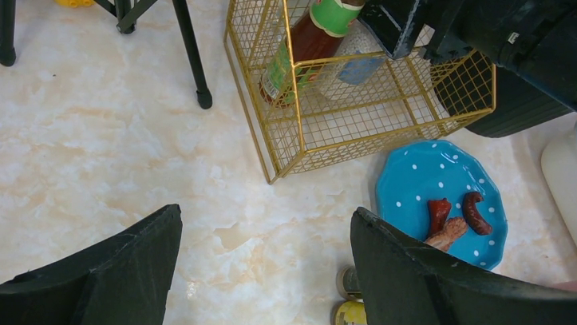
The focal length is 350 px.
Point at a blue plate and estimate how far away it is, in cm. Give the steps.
Location: (432, 171)
Endpoints: (383, 168), (507, 224)
Span in the image = √((507 - 383)² + (224 - 168)²) = 136 px
Real span ≈ 19.2 cm
Distance = focal length · real span / span in the image = 350 · 19.2 / 136 = 49.4 cm
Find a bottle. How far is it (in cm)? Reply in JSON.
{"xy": [319, 30], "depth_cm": 31.0}
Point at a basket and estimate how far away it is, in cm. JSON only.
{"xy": [420, 99], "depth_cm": 53.2}
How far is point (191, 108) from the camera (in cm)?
43.8
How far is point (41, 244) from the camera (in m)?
0.35
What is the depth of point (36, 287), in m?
0.06
